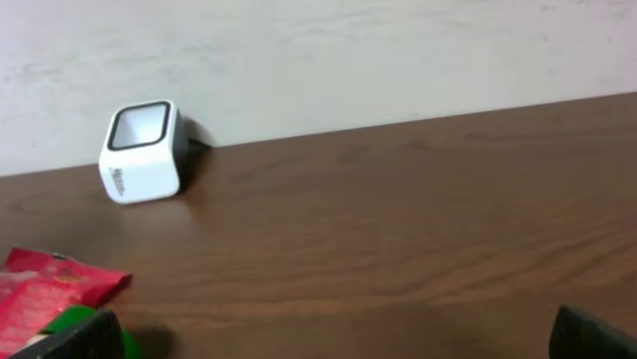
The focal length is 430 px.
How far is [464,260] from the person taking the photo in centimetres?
34.1

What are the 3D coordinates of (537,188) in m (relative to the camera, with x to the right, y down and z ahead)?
(0.216, 0.009, 0.410)

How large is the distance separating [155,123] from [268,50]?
0.17 m

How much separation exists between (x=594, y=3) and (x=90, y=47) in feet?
2.12

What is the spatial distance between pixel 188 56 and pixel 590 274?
511 millimetres

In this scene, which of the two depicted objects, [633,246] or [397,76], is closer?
[633,246]

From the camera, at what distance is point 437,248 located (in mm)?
359

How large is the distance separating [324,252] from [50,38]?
46.7 cm

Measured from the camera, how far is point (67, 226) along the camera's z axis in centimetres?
49.8

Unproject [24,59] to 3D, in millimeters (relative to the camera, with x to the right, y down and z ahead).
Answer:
(-390, -159, 574)

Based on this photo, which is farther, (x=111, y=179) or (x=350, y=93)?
(x=350, y=93)

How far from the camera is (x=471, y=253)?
0.35 m

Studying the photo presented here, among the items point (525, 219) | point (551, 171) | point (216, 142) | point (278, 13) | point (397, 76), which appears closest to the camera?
point (525, 219)

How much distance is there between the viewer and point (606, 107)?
0.54m

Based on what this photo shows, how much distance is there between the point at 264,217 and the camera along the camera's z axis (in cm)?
44.5

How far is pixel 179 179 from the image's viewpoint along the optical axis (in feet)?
1.67

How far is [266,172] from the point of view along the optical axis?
534 millimetres

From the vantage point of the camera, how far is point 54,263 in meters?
0.38

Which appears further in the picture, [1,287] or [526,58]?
[526,58]

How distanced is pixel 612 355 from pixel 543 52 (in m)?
0.57

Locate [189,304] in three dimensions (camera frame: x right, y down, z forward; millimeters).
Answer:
(-106, 103, 349)

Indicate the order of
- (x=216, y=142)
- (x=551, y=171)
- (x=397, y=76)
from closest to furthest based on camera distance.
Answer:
1. (x=551, y=171)
2. (x=397, y=76)
3. (x=216, y=142)

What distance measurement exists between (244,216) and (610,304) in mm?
332
